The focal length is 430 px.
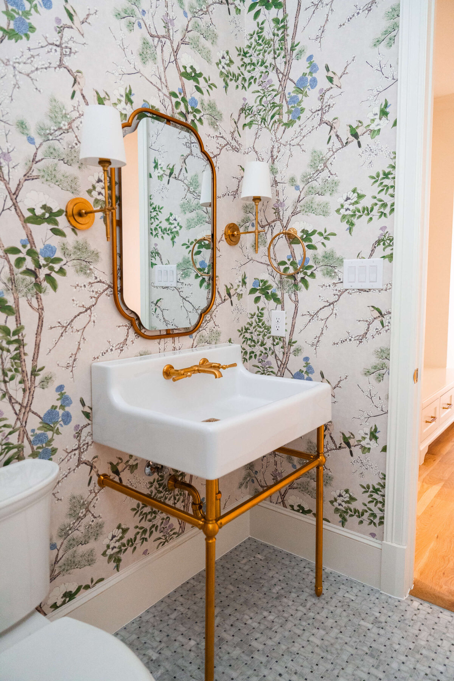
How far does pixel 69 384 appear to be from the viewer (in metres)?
1.32

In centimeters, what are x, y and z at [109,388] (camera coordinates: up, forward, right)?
(-15, 133, -36)

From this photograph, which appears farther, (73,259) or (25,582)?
(73,259)

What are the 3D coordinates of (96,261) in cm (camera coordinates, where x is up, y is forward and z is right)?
(25, 137, -42)

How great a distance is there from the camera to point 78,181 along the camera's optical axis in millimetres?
1293

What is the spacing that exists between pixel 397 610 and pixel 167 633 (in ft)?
2.75

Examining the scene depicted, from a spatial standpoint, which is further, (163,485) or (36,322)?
(163,485)

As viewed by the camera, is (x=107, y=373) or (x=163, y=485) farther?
(x=163, y=485)

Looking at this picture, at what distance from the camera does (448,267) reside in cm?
341

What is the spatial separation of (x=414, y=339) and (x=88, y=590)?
4.62ft

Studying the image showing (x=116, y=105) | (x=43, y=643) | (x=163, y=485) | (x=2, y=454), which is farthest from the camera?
(x=163, y=485)

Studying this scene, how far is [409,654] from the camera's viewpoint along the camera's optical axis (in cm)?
137

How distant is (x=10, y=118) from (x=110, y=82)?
0.39 meters

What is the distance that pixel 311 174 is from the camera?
69.0 inches

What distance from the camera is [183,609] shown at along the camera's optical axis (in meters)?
1.59

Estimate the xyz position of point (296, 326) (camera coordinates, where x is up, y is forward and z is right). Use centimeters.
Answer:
(6, 187, 30)

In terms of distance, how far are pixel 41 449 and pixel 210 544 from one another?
1.84 ft

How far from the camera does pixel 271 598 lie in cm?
165

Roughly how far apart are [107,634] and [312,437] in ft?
3.70

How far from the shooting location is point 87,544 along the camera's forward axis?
140 centimetres

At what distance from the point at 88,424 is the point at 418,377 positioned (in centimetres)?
119

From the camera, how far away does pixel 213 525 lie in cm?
113

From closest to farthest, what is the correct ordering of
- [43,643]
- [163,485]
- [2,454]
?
[43,643] < [2,454] < [163,485]
